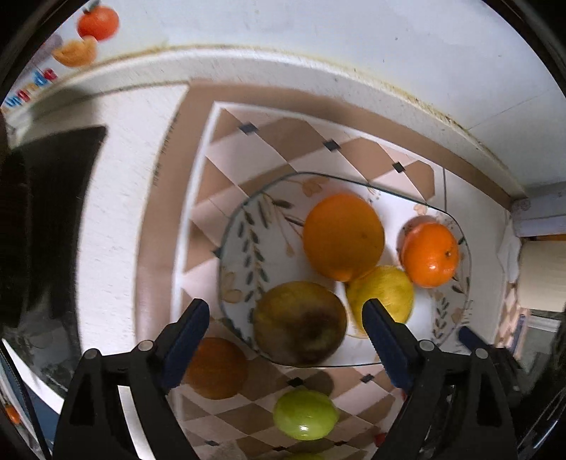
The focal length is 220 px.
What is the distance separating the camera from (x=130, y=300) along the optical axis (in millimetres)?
164

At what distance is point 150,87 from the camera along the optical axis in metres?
0.171

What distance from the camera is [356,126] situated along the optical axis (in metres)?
0.204

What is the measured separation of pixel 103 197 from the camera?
16.2 cm

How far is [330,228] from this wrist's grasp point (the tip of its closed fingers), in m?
0.053

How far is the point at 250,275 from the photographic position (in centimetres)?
17.0

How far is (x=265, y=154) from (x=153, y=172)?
0.357ft

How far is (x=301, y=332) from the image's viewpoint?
12.0 cm

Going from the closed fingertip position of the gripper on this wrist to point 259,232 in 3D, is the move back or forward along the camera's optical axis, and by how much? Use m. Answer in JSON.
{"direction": "forward", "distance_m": 0.041}

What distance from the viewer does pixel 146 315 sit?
165mm

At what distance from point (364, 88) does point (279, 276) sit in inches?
8.03

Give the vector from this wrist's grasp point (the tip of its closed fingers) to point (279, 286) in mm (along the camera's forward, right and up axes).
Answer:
(10, -3, 4)

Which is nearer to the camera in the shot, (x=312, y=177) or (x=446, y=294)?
(x=312, y=177)

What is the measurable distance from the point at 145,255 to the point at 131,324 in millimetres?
73

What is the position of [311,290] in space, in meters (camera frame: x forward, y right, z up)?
(0.135, 0.017, -0.032)

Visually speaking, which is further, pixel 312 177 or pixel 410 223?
pixel 410 223

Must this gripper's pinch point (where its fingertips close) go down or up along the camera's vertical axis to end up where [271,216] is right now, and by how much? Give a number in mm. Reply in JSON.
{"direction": "up", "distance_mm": 54}

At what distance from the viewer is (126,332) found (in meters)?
0.161

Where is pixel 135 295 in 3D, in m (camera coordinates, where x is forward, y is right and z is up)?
(0.165, -0.140, -0.052)

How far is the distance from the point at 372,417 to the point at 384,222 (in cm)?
24.8

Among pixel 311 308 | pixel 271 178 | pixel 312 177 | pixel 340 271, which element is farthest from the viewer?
pixel 271 178

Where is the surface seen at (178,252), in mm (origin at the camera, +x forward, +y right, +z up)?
(173, -93, -10)

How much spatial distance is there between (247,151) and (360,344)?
0.208 m

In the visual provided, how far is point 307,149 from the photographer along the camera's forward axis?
7.65 inches

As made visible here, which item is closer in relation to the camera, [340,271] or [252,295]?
[340,271]

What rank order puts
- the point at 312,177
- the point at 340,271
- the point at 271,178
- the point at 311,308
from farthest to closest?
the point at 271,178
the point at 312,177
the point at 340,271
the point at 311,308
